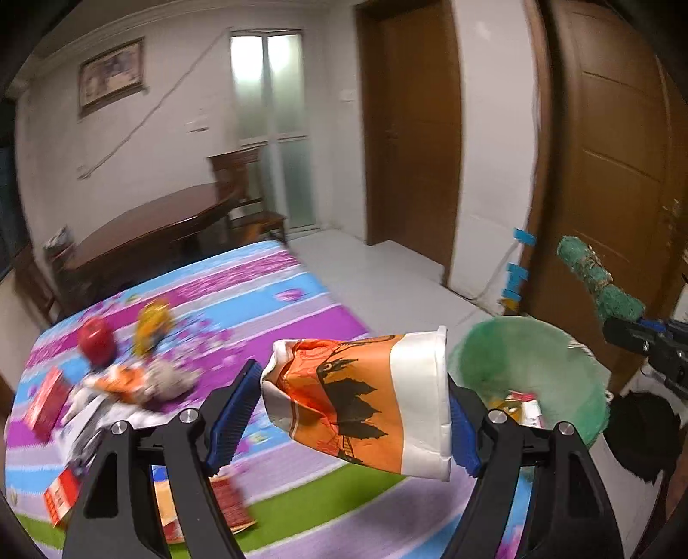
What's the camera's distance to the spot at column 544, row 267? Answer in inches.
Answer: Roughly 43.4in.
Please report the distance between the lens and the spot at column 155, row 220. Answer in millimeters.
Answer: Roughly 947mm.
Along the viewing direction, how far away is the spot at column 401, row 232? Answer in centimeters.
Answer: Roughly 205.1cm.
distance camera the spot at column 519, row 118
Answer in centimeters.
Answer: Roughly 76.1cm.
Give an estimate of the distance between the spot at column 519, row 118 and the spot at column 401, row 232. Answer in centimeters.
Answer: Roughly 135.1cm.
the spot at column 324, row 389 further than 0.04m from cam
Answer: Yes.
